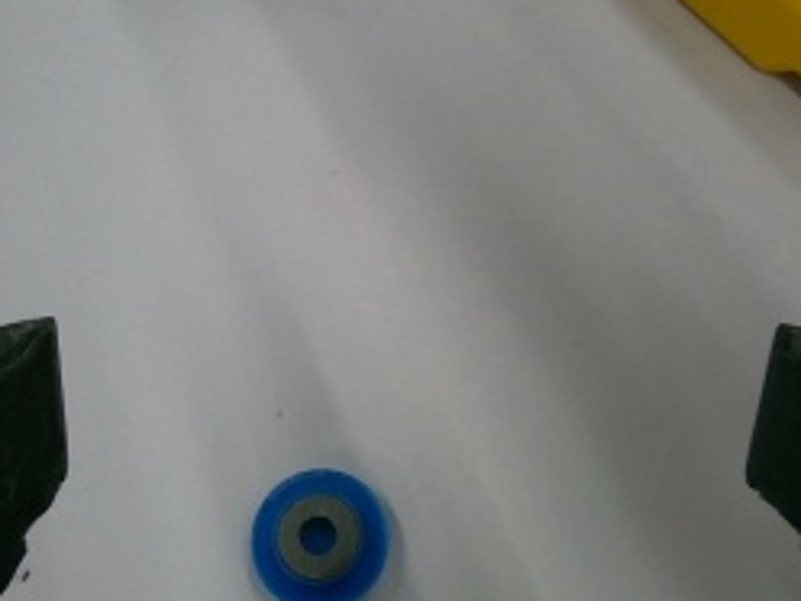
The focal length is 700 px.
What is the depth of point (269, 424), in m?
0.17
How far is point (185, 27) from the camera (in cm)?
23.8
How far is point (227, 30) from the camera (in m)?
0.24
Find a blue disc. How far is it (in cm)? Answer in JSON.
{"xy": [318, 534], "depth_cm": 15.3}
